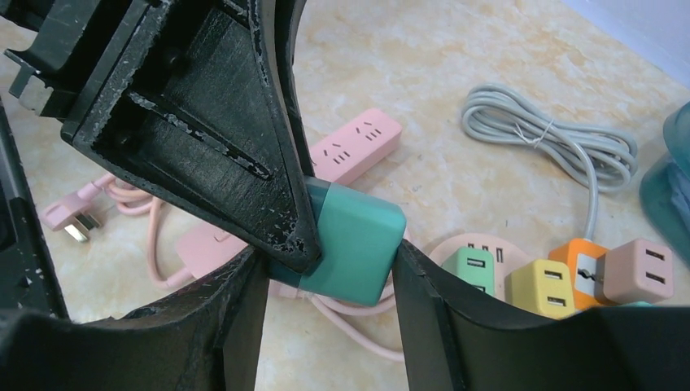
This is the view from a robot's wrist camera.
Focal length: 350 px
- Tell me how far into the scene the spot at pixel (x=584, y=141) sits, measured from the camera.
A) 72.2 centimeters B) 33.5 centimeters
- B
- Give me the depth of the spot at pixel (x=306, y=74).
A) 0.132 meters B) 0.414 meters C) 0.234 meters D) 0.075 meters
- B
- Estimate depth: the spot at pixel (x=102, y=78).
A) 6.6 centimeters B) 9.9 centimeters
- B
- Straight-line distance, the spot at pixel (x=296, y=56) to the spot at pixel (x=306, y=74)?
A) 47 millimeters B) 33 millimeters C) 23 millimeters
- B
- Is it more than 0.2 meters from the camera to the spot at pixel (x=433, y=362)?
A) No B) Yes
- A
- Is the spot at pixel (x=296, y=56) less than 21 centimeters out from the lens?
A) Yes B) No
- B
